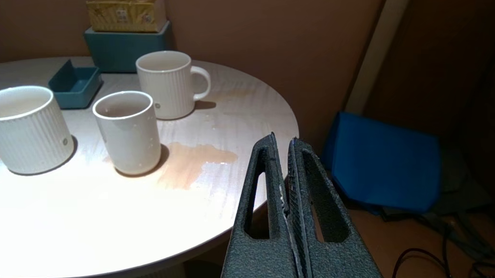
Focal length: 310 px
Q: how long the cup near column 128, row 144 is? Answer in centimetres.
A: In the real world, the longest dimension of the cup near column 128, row 144 is about 11.6 cm.
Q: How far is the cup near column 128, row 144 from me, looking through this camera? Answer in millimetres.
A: The range from the camera to the cup near column 128, row 144 is 401 mm.
